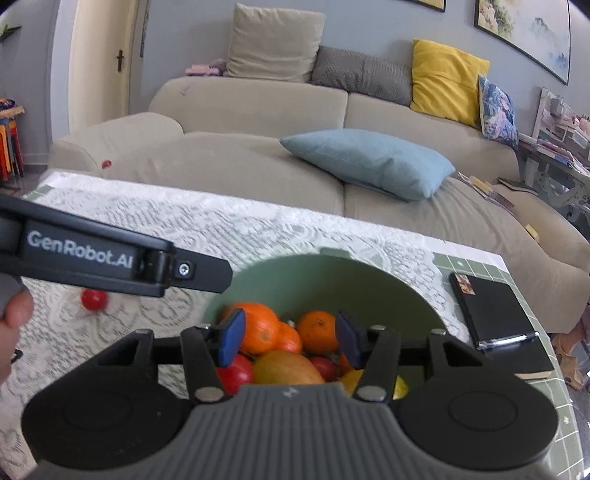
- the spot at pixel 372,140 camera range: 70.5 cm
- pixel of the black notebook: 494,314
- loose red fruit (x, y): 94,299
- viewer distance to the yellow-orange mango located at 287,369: 18.0 cm
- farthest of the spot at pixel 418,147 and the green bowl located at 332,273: the spot at pixel 418,147
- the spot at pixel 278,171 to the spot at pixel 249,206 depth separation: 17.8 cm
